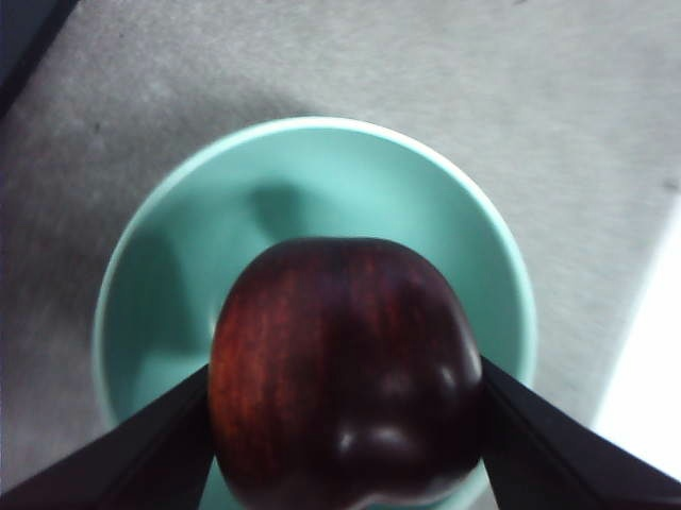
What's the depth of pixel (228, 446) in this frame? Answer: 95 mm
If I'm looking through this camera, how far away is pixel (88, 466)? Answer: 76 mm
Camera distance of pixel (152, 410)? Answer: 95 mm
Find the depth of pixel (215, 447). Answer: 98 mm
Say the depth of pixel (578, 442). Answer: 81 mm
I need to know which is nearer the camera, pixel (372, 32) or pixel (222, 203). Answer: pixel (222, 203)
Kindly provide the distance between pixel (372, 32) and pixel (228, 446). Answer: 171 mm
